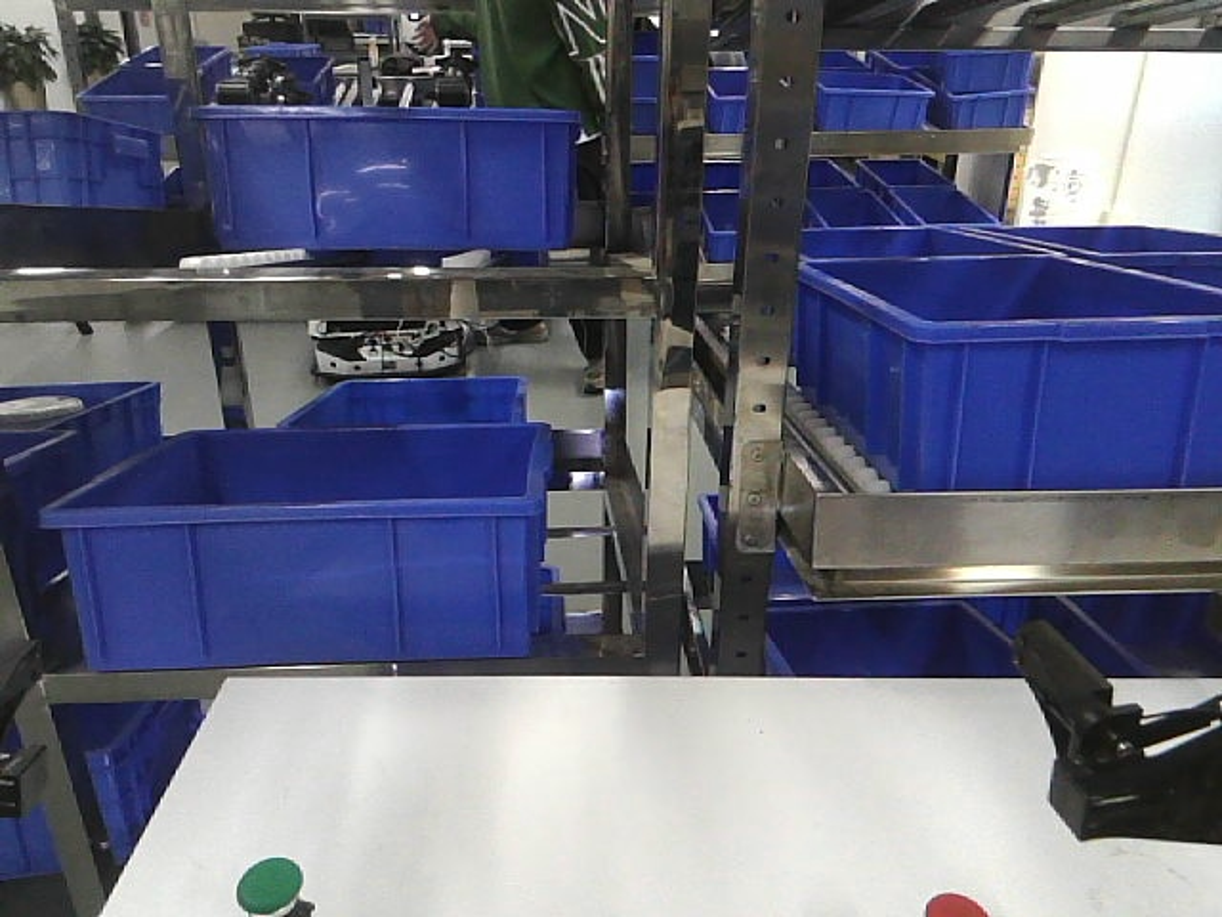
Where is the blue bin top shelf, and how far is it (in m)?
(279, 176), 1.193 m
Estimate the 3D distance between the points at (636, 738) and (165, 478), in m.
0.69
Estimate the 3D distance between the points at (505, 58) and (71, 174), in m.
2.15
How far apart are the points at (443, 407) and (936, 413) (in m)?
1.01
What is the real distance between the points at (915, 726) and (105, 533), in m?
0.78
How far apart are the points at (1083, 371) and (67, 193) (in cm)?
118.8
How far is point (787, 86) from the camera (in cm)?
78.6
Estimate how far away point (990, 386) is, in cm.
80.4
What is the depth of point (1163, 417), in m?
0.81
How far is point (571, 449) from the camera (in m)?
1.70
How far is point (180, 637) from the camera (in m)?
0.94
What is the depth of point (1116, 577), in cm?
87.4
